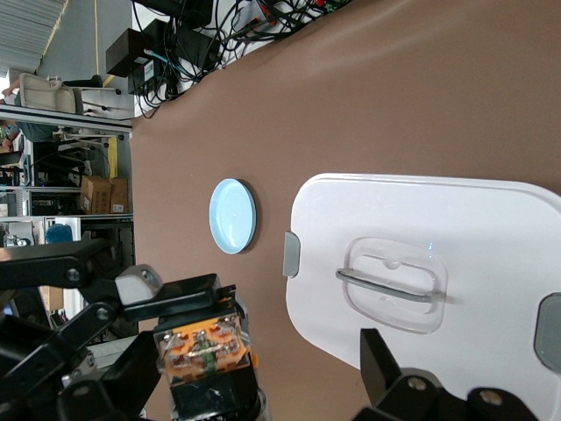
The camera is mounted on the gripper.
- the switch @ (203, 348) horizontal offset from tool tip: Left: 23mm.
